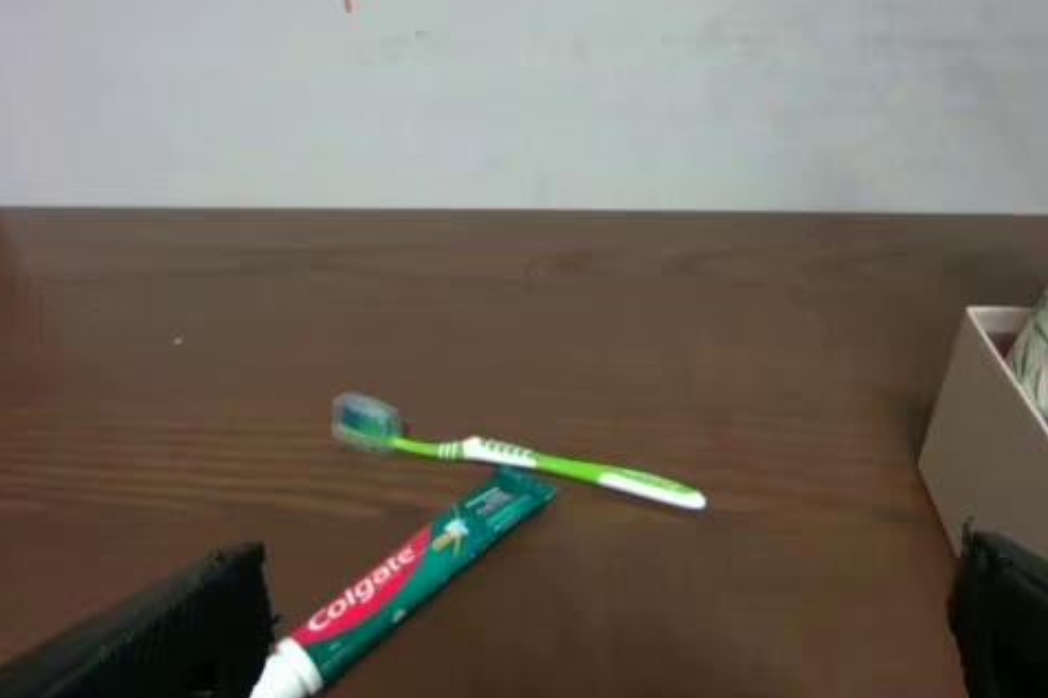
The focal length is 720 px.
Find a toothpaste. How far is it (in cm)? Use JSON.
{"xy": [335, 637], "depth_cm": 25.3}
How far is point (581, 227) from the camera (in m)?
0.593
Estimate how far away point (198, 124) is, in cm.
59.3
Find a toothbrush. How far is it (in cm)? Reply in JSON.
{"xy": [363, 418], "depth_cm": 35.7}
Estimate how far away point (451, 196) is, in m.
0.620
